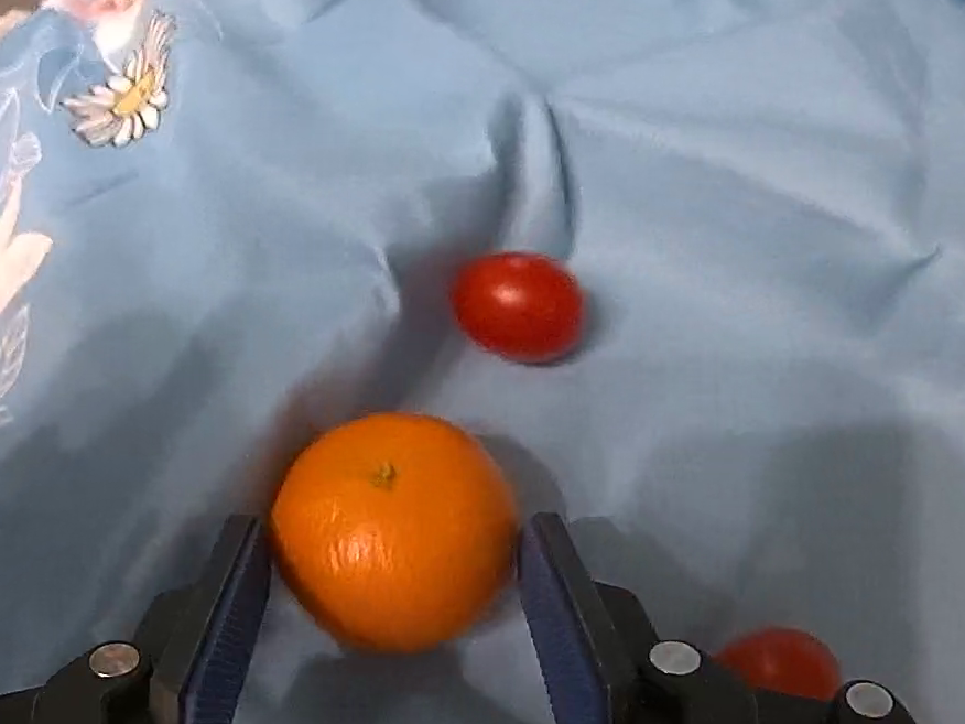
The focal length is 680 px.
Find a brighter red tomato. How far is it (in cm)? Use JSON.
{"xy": [516, 303], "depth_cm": 15.1}
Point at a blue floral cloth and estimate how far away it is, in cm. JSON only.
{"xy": [926, 378], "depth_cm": 13.2}
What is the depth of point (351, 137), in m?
0.177
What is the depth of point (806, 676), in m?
0.094
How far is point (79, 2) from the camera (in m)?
0.295
